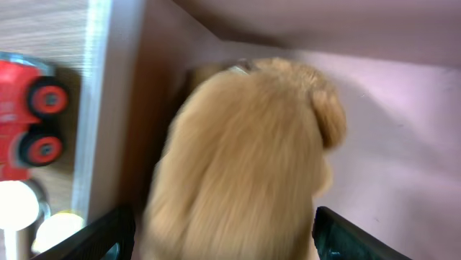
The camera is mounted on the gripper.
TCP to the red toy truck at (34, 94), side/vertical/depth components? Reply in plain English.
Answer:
Move 0.144 metres left, 0.023 metres up and 0.093 metres forward.
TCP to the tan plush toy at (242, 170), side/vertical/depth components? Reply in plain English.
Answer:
Move 0.005 metres right, 0.029 metres up and 0.011 metres back.
